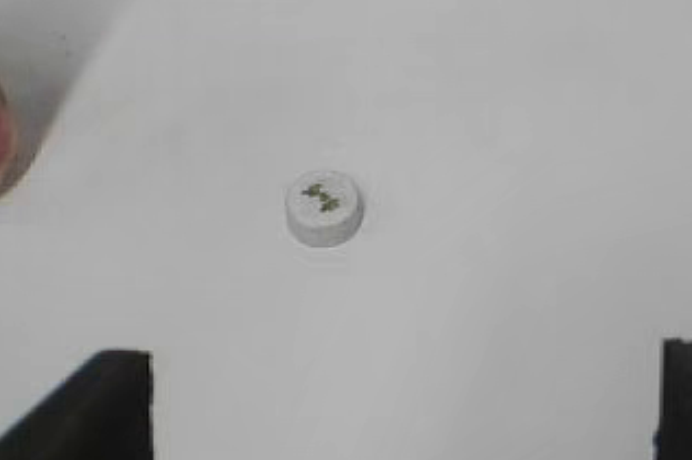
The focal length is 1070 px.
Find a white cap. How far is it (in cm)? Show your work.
Pixel: (320, 202)
Edge pixels: (287, 209), (362, 209)
Size in pixels = 362 − 287 = 75 px
True size ≈ 2.9 cm
Distance from the camera = focal length × true size / size in pixels = 1070 × 2.9 / 75 = 41.4 cm
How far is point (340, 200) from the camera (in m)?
0.42
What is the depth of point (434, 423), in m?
0.38
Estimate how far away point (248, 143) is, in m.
0.46
